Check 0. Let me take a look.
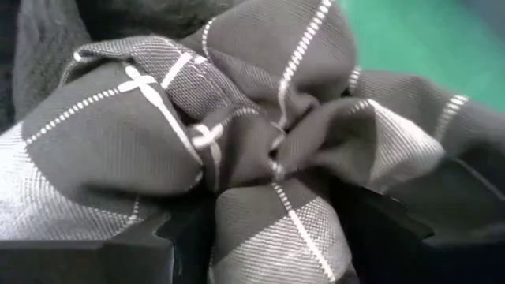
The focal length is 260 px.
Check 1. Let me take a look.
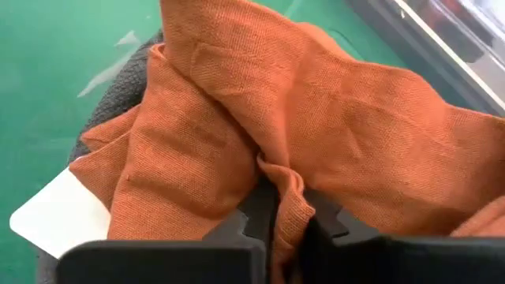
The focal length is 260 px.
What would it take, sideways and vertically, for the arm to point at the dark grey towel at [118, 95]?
3 inches to the left / 1 inch up.
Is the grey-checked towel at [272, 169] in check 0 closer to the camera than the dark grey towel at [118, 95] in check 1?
Yes.
